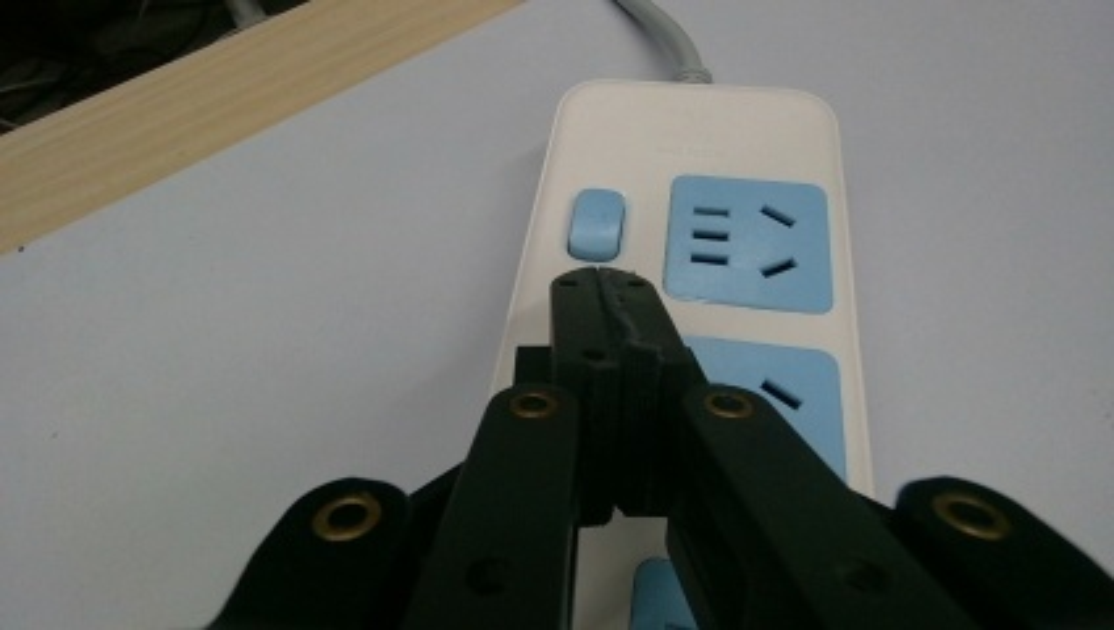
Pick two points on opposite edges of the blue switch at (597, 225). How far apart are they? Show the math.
True size ≈ 1.1 cm
Opposite edges: (571, 225), (621, 225)
Size in the image = 621 - 571 = 50 px
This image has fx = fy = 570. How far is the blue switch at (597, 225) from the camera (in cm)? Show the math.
Depth = focal length × true size / size in the image = 570 × 1.1 / 50 = 12.5 cm
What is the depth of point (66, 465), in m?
0.14
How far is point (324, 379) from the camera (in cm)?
14.9
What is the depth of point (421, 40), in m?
0.25
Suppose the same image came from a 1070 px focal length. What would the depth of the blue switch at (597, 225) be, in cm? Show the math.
Depth = focal length × true size / size in the image = 1070 × 1.1 / 50 = 23.5 cm
